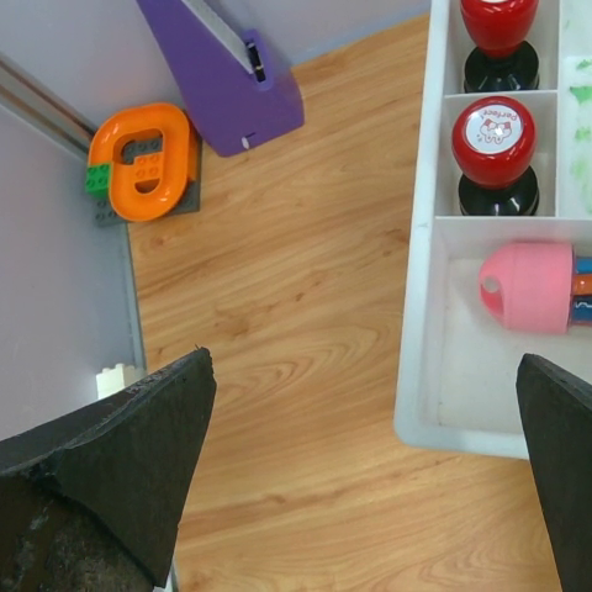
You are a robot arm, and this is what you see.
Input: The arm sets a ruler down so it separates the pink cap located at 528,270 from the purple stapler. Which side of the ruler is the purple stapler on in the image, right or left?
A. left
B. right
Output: A
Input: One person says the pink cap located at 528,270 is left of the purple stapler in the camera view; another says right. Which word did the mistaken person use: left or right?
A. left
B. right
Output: A
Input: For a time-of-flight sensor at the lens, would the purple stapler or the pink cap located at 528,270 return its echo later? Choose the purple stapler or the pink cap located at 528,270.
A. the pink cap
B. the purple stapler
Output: B
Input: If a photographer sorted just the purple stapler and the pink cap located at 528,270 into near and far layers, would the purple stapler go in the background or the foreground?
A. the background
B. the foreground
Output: A
